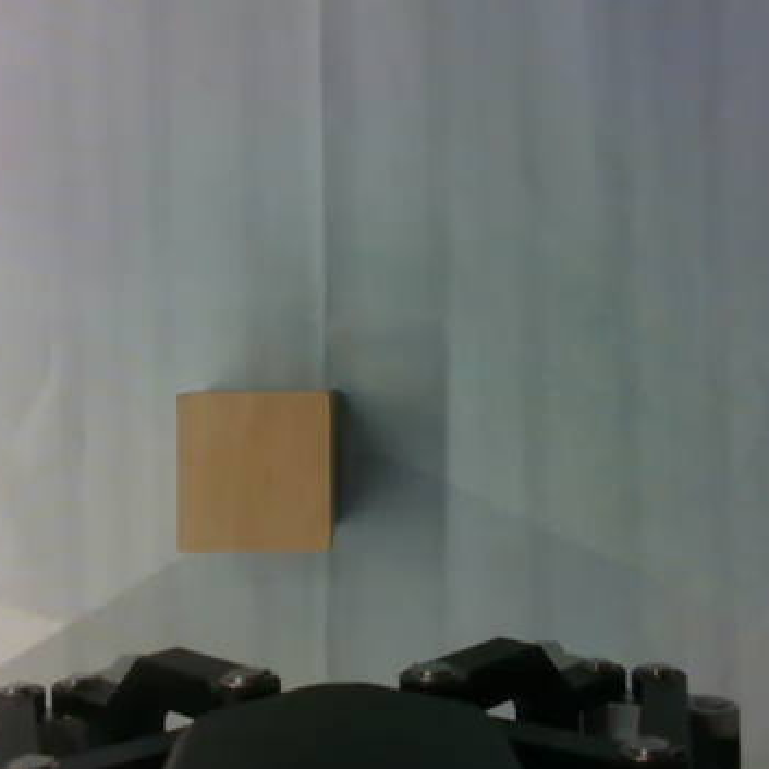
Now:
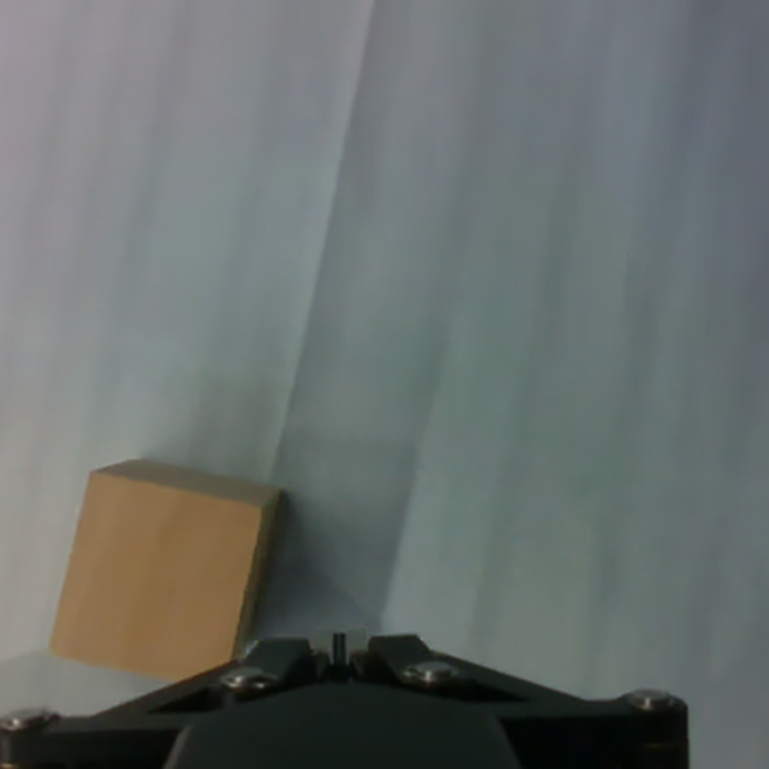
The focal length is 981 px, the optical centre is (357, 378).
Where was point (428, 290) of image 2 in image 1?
[423, 190]
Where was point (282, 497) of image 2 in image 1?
[337, 396]
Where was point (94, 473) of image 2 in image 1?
[181, 396]
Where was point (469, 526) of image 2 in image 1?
[504, 385]
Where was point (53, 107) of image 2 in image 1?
[62, 103]
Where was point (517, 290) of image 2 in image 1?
[500, 173]
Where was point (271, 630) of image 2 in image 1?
[354, 512]
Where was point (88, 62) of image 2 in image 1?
[83, 56]
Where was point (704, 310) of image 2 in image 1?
[666, 154]
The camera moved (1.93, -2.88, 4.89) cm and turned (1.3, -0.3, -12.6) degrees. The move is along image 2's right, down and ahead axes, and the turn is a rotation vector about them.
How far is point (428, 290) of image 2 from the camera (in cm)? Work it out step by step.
Match in image 1: (423, 190)
Lens distortion: small
Corrected for the turn = (423, 190) rotated by (-1.3, 0.3, 12.6) degrees = (465, 232)
Shift in y = 232 - 290 = -58 px
Pixels from centre = 232 - 378 = -146 px
Depth = (focal length · move down - pixels from centre · move ahead) / shift = (981 · (-2.88) - (-146) · 4.89) / (-58) = (-2825.28 - (-713.94)) / (-58) = -2111.34 / (-58) = 36.4 cm
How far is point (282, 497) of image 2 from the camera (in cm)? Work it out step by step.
Match in image 1: (337, 396)
Lens distortion: small
Corrected for the turn = (337, 396) rotated by (-1.3, 0.3, 12.6) degrees = (336, 414)
Shift in y = 414 - 497 = -83 px
Pixels from centre = 414 - 378 = 36 px
Depth = (focal length · move down - pixels from centre · move ahead) / shift = (981 · (-2.88) - 36 · 4.89) / (-83) = (-2825.28 - 176.04) / (-83) = -3001.32 / (-83) = 36.2 cm
